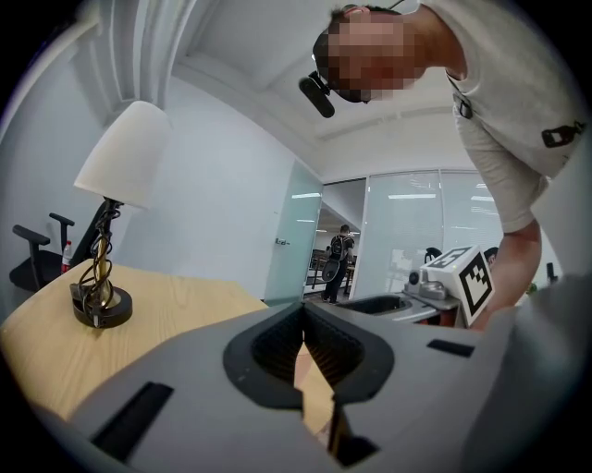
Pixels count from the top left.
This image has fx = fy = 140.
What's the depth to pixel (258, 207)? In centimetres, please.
175.6 cm

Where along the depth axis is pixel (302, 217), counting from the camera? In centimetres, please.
232.9 cm

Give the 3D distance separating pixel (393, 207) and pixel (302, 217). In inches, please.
55.3 in

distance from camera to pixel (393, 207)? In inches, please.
68.2 in

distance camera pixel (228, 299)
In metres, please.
0.406 m

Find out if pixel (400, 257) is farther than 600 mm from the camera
yes

